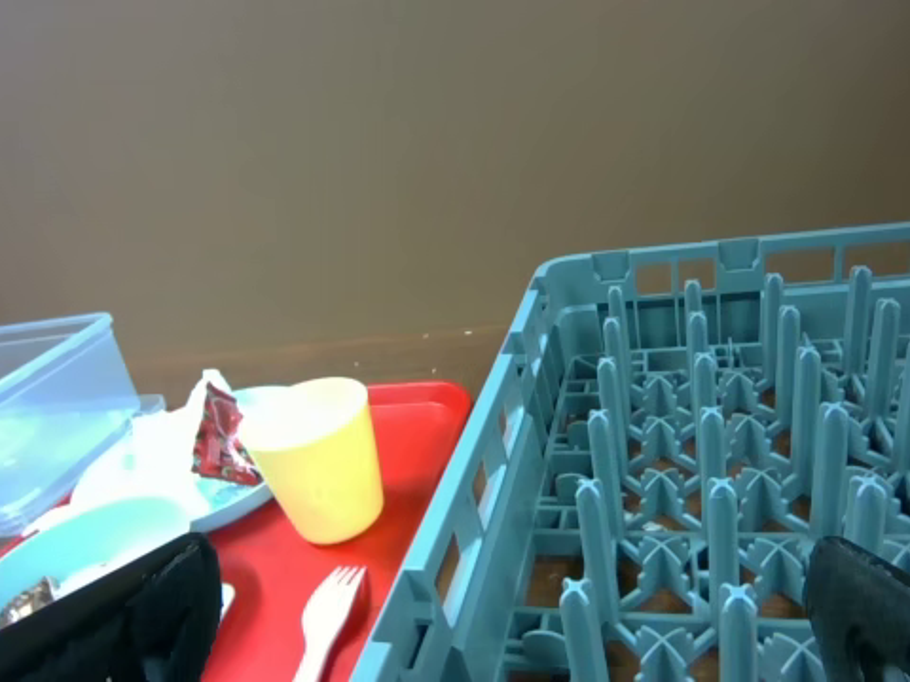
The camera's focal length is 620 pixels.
### What's the left-right and up-down distance between where the gripper is pointing and the fork? Use a full sentence.
The alignment correction needed for the fork in the gripper frame is 10.0cm to the left and 19.2cm down.

### By how much, and which way, is the cup off to the side of the gripper? Use a full sentence.
The arm's lateral step to align the jaws with the cup is 10.8cm to the left.

### Approach-axis distance from fingertips to the cup, please. Use a full sentence.
The axial distance from the jaws to the cup is 21.2cm.

